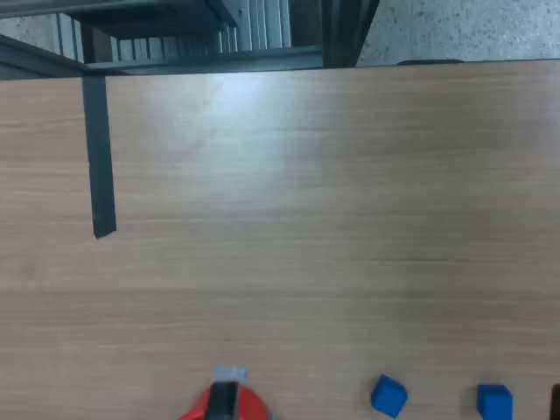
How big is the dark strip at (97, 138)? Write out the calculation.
True size: about 15.4 cm
Edge pixels: (93, 77), (105, 235)
Size in the image = sqrt((105 - 93)^2 + (235 - 77)^2) = 158 px
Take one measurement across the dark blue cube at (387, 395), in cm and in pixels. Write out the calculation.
True size: about 3.1 cm
Edge pixels: (373, 388), (403, 404)
Size in the image = sqrt((403 - 373)^2 + (404 - 388)^2) = 34 px
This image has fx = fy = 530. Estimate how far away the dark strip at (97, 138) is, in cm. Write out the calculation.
Distance = focal length * true size / size in the image = 530 * 15.4 / 158 = 51.7 cm
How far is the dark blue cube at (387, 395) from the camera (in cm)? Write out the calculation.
Distance = focal length * true size / size in the image = 530 * 3.1 / 34 = 48.3 cm
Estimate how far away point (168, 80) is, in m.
0.514
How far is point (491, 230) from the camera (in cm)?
50.4
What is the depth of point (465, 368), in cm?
52.2
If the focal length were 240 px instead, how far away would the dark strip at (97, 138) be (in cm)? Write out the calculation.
Distance = focal length * true size / size in the image = 240 * 15.4 / 158 = 23.4 cm
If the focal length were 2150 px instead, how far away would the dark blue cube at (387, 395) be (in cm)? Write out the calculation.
Distance = focal length * true size / size in the image = 2150 * 3.1 / 34 = 196.0 cm
